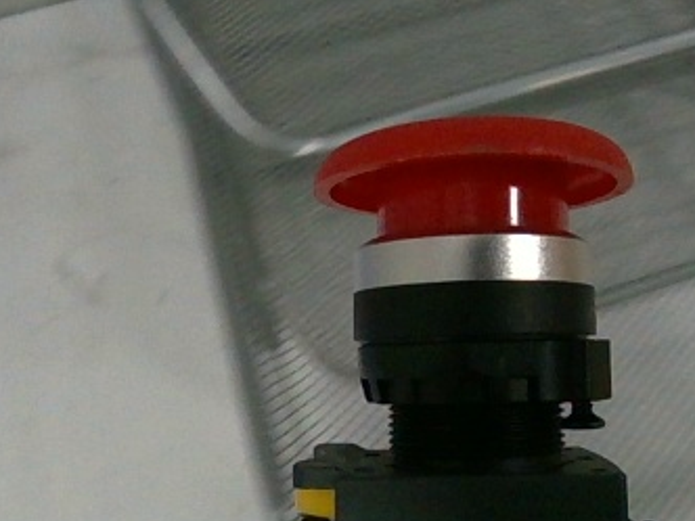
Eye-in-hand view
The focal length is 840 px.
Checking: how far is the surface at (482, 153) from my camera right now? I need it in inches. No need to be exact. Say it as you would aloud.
three inches
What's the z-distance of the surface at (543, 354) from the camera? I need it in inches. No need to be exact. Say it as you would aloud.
three inches
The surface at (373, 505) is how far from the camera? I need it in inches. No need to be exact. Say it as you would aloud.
three inches
